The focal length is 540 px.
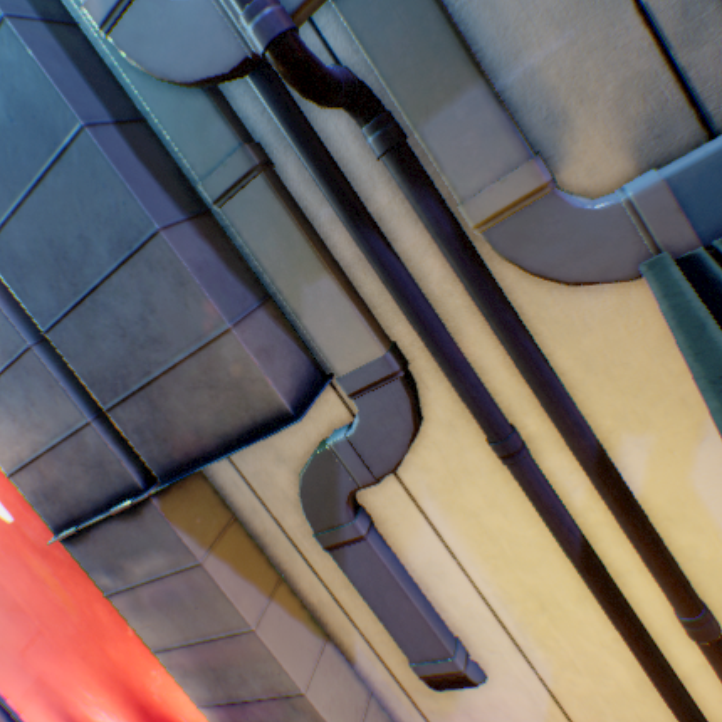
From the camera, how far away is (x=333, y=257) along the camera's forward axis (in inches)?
95.7

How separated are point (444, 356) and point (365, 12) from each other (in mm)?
1332

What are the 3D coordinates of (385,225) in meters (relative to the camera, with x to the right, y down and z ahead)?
(0.10, -0.60, 2.34)

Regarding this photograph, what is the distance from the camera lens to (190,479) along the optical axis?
10.4ft

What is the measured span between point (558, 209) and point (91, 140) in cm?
182

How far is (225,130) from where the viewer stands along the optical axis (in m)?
2.20

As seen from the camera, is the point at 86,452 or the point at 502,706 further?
the point at 502,706

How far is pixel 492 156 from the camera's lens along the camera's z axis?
74.4 inches

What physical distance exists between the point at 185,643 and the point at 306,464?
5.14 feet

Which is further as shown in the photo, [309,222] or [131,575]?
[131,575]

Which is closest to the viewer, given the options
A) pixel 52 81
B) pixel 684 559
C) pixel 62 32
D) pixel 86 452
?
pixel 52 81

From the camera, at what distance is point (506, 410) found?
2.56 m

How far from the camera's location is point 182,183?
238cm

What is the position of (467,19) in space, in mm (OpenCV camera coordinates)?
(382, -1242, 1903)

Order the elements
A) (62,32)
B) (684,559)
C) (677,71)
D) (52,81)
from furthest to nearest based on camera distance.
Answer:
(684,559)
(62,32)
(52,81)
(677,71)

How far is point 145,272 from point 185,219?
0.30m

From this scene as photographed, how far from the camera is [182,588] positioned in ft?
10.5

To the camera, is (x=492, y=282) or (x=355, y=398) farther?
(x=355, y=398)

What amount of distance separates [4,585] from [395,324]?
13.8 ft

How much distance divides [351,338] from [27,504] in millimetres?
2927

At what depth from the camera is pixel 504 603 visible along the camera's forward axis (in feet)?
10.2

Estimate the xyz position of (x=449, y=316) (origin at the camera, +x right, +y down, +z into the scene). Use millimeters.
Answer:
(387, -207, 2439)

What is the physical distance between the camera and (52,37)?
6.83 feet
